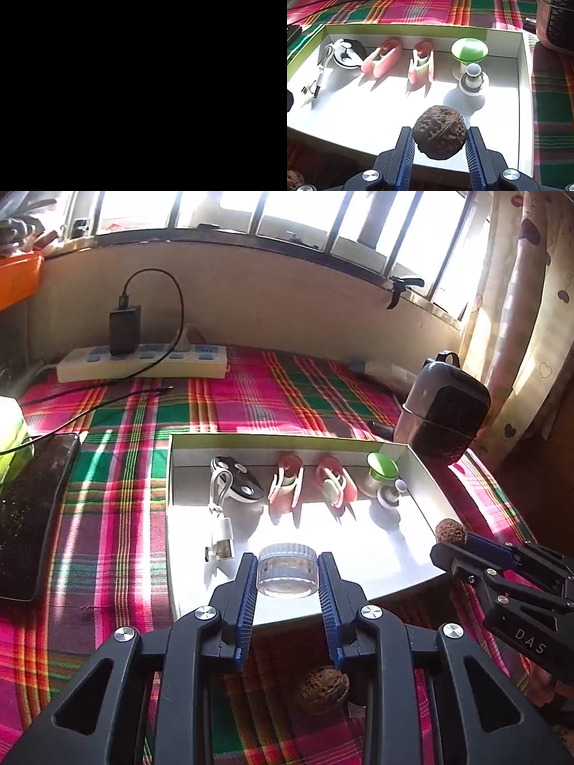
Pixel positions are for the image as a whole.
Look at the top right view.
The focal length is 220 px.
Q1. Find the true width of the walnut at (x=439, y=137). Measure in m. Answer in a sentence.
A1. The walnut at (x=439, y=137) is roughly 0.029 metres across.

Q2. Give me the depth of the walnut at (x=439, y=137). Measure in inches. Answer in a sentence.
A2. The depth of the walnut at (x=439, y=137) is 4.2 inches.

